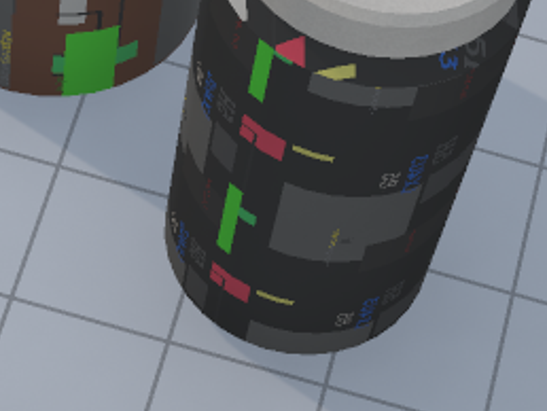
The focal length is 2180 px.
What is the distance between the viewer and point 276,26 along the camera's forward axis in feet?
1.528

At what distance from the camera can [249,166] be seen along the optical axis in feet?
1.661

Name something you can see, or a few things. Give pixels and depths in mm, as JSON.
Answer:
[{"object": "jar", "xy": [344, 60], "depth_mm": 463}]

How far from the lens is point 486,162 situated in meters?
0.617

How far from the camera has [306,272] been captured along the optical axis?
1.752 feet

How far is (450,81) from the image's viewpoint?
46.9cm

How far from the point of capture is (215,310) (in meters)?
0.568

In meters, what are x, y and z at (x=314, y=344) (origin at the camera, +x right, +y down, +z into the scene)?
(0.011, 0.036, 0.567)

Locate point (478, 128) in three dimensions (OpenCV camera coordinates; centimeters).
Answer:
(4.8, -1.8, 50.8)

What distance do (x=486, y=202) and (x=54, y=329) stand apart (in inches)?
5.03

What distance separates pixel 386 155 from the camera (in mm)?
489

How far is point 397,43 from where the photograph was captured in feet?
1.496
